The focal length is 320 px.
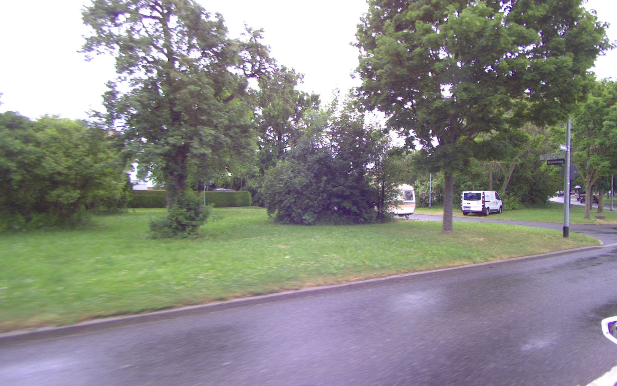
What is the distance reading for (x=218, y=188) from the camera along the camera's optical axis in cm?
3663

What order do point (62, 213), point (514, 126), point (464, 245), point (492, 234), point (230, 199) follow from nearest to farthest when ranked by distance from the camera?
point (464, 245) < point (492, 234) < point (514, 126) < point (62, 213) < point (230, 199)

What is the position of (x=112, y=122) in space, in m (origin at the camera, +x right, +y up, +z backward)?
(-7.07, 2.49, -11.27)

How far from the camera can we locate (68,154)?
43.6ft

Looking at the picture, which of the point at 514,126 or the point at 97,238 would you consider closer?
the point at 97,238

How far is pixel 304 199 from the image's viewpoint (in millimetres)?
15026

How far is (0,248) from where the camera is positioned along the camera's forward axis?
7.28 meters

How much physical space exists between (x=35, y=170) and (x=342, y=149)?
42.0ft

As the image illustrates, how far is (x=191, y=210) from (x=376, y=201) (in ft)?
32.4

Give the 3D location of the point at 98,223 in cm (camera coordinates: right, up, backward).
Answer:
(-981, -123, -1461)

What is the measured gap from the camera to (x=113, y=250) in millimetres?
7027

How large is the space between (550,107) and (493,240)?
13.5 feet

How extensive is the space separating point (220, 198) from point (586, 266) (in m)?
33.7

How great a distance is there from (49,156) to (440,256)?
14423mm

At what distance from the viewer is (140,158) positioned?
9.75 m

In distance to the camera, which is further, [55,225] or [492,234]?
[55,225]

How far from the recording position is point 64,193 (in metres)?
12.7

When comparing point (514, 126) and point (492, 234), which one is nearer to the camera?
point (492, 234)

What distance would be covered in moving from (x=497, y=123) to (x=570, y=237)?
16.0 feet

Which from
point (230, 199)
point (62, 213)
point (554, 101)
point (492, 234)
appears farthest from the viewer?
point (230, 199)

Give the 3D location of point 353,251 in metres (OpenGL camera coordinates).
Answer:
(0.92, -1.15, -6.80)

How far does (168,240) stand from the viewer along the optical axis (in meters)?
9.15

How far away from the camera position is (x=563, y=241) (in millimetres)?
9981
